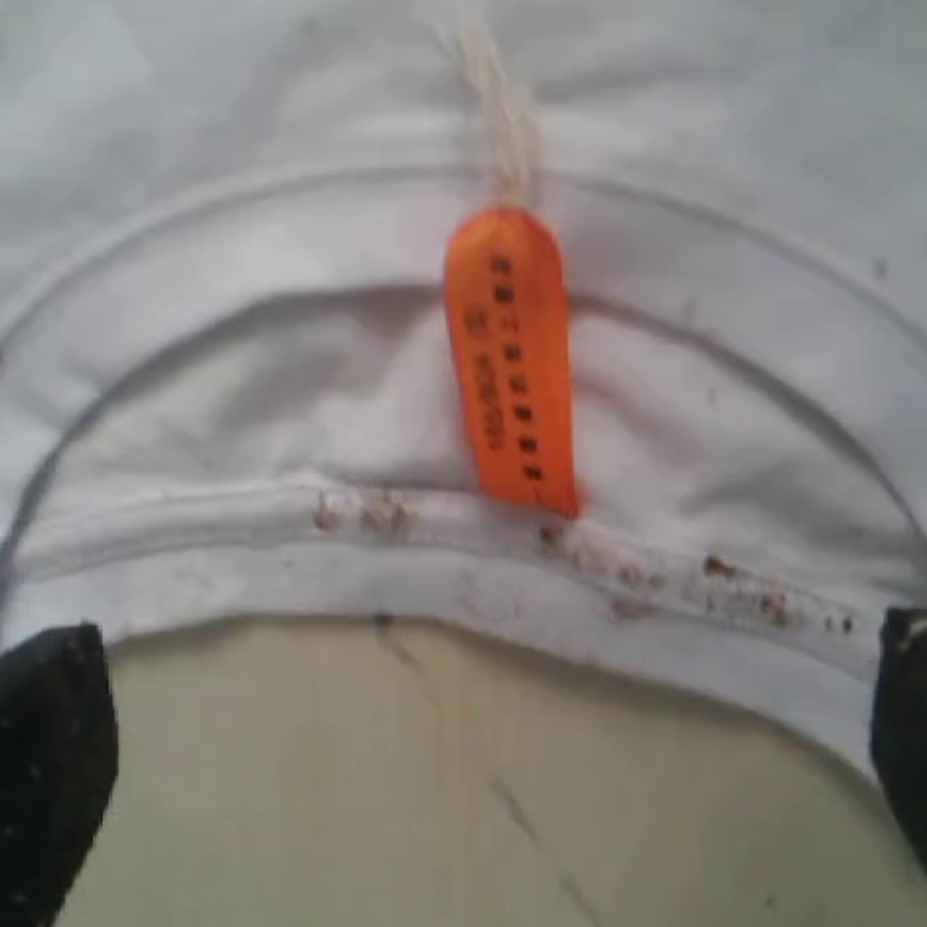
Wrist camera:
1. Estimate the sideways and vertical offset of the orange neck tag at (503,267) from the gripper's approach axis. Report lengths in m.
Right: 0.002 metres / up: 0.046 metres
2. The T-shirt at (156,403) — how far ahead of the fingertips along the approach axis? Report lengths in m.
0.055 metres
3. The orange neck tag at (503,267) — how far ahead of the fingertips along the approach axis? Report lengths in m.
0.032 metres
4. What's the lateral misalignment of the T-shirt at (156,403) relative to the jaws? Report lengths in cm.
Left: 5.6 centimetres
